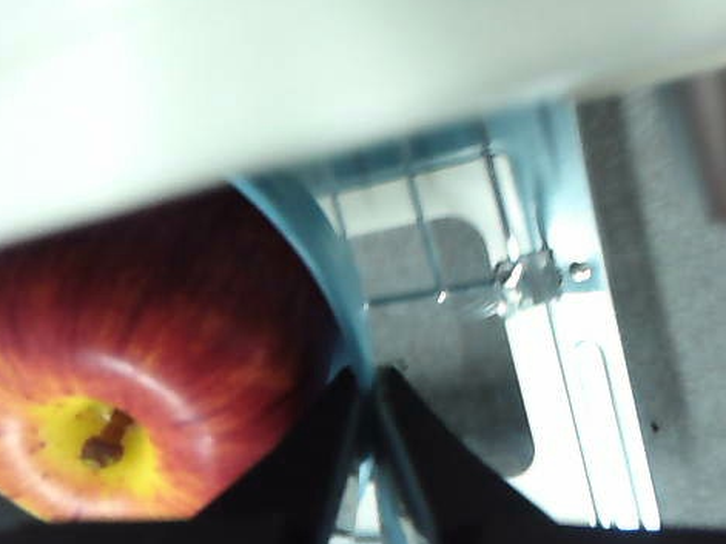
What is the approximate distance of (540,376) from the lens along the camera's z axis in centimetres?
25.7

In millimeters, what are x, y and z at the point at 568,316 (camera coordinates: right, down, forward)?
(73, 16, 246)

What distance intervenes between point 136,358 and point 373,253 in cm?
16.4

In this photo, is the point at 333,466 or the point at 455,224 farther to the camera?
the point at 455,224

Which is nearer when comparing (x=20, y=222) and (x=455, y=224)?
(x=20, y=222)

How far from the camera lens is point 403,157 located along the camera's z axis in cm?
25.3

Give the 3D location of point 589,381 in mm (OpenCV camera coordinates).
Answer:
(81, 39, 249)

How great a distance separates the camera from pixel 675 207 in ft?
0.733

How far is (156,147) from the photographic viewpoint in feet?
0.206

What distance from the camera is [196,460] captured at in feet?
0.389

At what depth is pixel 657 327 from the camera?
236 mm

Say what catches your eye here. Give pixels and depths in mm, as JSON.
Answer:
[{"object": "apple", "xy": [134, 362], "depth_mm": 114}]

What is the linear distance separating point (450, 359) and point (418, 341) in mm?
14

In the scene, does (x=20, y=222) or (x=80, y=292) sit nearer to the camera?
(x=20, y=222)

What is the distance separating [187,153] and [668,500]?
9.67 inches

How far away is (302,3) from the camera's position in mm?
56

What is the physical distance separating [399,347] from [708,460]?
11.6cm

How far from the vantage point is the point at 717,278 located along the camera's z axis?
22.5 centimetres
